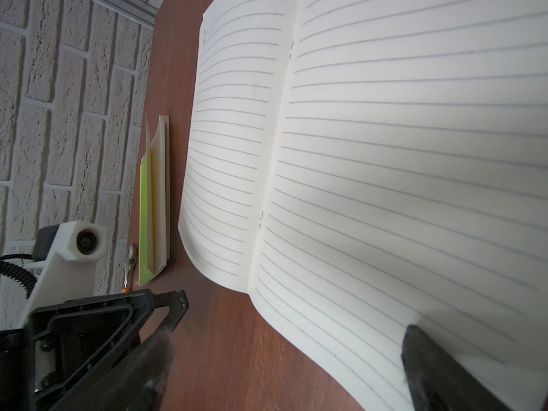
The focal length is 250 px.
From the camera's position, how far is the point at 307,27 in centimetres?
14.4

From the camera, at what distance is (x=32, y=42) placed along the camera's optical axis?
0.501 metres

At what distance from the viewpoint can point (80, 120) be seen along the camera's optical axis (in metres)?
0.555

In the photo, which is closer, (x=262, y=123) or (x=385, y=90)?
(x=385, y=90)

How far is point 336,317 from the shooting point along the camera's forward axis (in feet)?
0.390

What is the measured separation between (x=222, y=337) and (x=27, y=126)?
0.580 meters

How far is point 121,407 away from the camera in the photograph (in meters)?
0.071

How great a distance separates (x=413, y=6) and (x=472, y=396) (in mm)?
125

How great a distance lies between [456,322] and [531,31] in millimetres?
88

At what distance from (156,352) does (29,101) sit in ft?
2.118

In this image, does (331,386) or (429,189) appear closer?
(429,189)

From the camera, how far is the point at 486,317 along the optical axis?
2.91 inches

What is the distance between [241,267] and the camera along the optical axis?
187 mm

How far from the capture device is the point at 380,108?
0.103 metres

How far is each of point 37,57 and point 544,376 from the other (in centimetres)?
76.1

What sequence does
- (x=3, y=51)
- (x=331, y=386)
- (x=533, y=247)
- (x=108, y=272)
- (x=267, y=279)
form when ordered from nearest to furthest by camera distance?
1. (x=533, y=247)
2. (x=331, y=386)
3. (x=267, y=279)
4. (x=3, y=51)
5. (x=108, y=272)

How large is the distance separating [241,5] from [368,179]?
169 mm

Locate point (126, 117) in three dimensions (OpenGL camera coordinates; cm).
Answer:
(-34.7, 19.5, -60.6)

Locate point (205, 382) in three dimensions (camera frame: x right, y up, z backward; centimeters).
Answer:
(-6.1, -14.9, -22.8)

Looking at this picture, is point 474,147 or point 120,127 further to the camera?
point 120,127

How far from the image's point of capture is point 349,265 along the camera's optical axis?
0.114 m

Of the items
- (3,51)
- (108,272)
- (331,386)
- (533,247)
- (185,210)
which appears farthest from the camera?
(108,272)

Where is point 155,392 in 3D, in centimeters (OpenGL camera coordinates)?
(-4.0, -6.0, -8.8)
